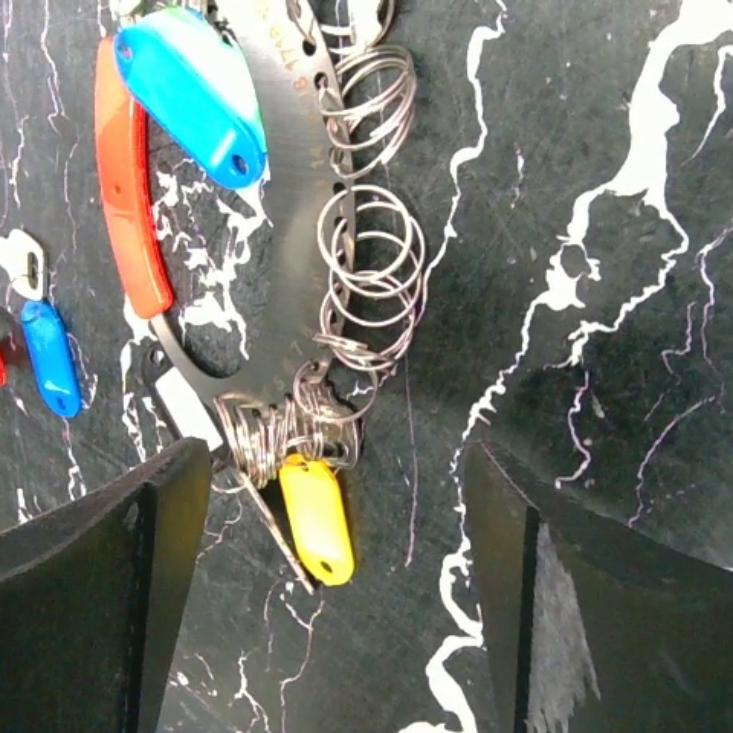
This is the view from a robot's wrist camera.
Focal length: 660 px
If this photo were mirrored left-to-right, would the yellow-capped key at (310, 487) then appear to the right of the blue tag at (184, 72)? no
Asked which side of the blue tag at (184, 72) the yellow-capped key at (310, 487) is on, which answer would be a lie, right or left? left
